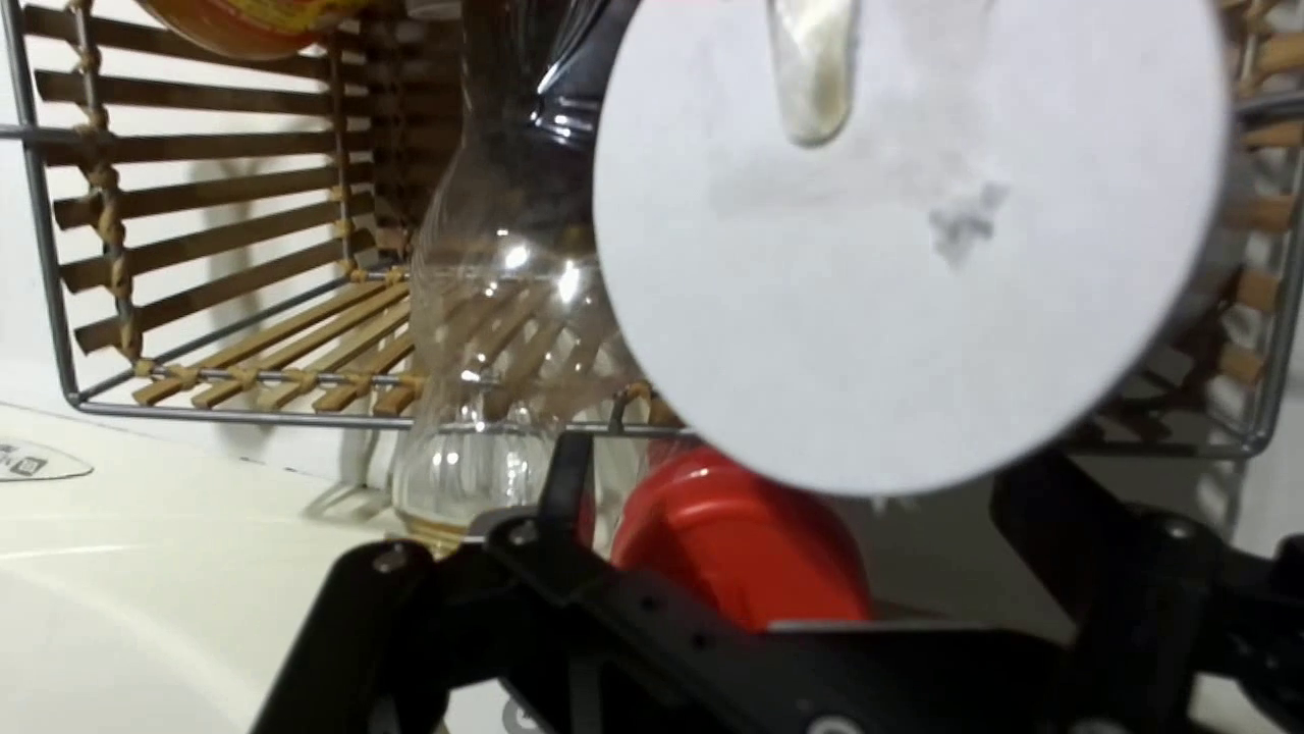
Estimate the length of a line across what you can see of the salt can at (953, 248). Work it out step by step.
Real size ≈ 8.0 cm
Edges: (599, 248), (1201, 248)
Size in the image = 1201 - 599 = 602 px
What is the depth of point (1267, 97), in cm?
17.6
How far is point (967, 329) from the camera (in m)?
0.088
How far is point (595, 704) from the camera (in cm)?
9.9
